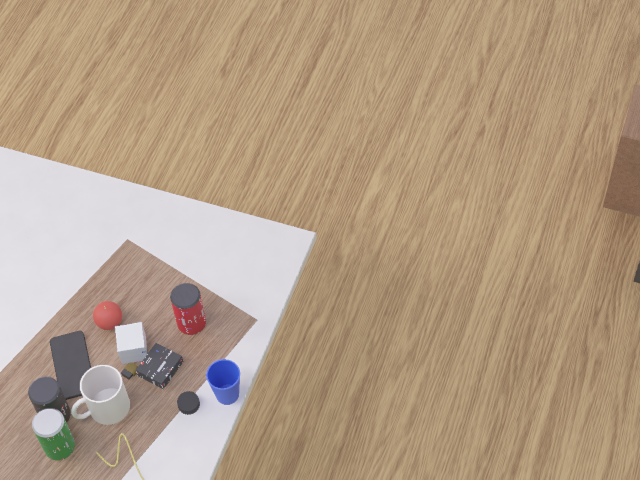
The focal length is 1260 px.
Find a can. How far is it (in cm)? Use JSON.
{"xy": [53, 434], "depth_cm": 256.7}
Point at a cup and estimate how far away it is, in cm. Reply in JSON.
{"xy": [224, 380], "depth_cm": 273.3}
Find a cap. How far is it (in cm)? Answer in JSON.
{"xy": [188, 402], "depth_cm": 270.8}
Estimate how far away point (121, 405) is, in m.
2.673
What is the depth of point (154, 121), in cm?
403.3
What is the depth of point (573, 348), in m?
3.517
